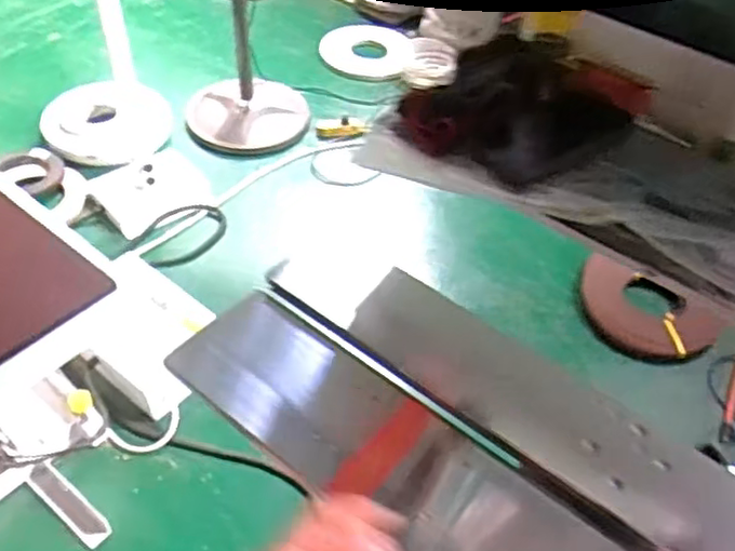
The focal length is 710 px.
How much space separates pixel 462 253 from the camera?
2213mm

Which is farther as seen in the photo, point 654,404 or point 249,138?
point 249,138

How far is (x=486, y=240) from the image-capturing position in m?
2.208

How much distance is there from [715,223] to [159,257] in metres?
1.657

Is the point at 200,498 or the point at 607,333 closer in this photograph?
the point at 200,498

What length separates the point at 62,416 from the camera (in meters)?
1.621

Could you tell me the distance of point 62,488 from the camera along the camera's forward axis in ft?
5.312

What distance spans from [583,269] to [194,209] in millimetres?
1209

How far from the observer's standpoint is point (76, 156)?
2365 millimetres

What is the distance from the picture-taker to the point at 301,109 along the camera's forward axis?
2572mm

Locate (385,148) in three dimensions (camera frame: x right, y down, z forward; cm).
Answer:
(1.8, -12.9, 72.3)

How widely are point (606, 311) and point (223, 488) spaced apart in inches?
47.57

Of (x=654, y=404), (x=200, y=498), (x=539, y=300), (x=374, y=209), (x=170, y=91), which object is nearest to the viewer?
(x=200, y=498)

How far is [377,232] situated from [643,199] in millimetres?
1641

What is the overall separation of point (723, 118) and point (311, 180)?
1.744 m

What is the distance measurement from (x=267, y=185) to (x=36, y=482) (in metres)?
1.123

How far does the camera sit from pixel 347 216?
2.298 m

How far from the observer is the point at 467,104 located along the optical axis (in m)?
0.700

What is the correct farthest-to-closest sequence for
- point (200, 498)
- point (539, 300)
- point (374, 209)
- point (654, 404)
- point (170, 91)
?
1. point (170, 91)
2. point (374, 209)
3. point (539, 300)
4. point (654, 404)
5. point (200, 498)

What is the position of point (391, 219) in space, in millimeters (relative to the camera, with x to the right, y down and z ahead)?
(80, -181, 2310)

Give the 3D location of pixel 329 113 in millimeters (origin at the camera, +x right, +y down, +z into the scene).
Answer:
(-137, -580, 2559)

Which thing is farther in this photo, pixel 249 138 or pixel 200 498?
pixel 249 138

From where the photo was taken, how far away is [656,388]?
72.36 inches
